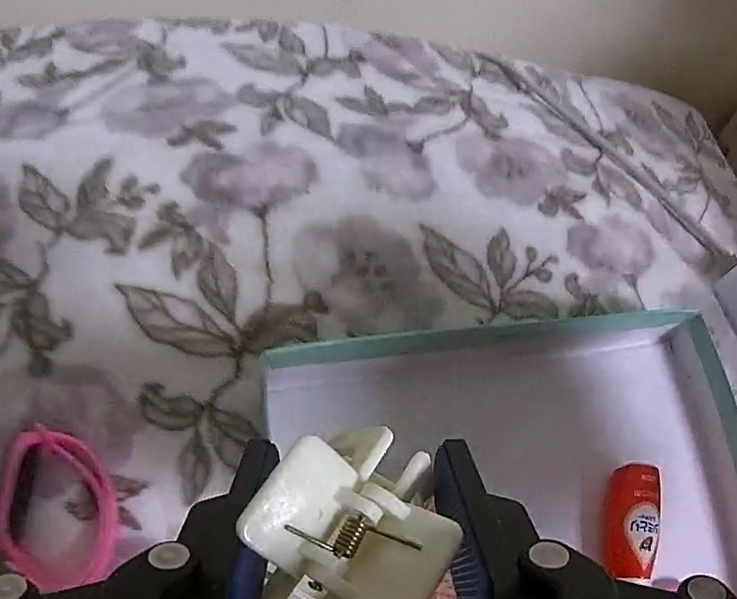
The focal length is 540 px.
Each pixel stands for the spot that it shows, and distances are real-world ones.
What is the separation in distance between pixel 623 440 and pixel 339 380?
0.465 feet

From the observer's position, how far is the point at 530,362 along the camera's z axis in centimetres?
24.7

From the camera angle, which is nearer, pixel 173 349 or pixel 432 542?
pixel 432 542

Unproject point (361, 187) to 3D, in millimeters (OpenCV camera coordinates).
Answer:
(-4, -59, 282)

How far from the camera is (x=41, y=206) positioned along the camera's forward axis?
23.5cm

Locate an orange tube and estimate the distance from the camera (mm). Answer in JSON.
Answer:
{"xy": [634, 521], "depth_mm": 196}

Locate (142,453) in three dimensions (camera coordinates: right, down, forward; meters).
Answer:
(-0.089, 0.060, 0.194)

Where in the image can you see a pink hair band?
(58, 508)

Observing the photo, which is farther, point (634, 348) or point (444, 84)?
point (444, 84)

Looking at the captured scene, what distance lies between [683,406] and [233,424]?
231 mm

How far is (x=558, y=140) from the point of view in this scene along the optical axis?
346 mm

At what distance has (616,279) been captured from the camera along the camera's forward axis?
0.29m

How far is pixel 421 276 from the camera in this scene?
0.861 ft

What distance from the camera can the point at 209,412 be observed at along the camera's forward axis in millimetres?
208

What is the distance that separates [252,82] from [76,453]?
237 mm

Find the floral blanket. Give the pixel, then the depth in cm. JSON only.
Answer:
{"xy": [177, 204], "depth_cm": 25.3}

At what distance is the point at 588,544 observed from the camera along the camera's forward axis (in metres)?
0.21

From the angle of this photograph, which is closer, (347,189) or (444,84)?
(347,189)

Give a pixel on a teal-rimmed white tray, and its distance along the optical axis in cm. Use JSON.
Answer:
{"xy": [588, 416], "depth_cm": 24.0}

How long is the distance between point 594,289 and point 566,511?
12.6 centimetres

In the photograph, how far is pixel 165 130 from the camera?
27.5 cm
